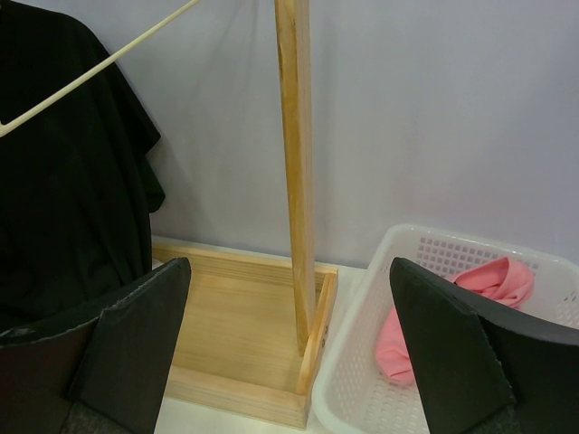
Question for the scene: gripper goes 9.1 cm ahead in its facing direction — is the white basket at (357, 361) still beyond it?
no
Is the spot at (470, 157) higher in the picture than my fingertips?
yes
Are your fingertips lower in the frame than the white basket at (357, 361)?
no
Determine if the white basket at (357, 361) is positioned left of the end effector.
no
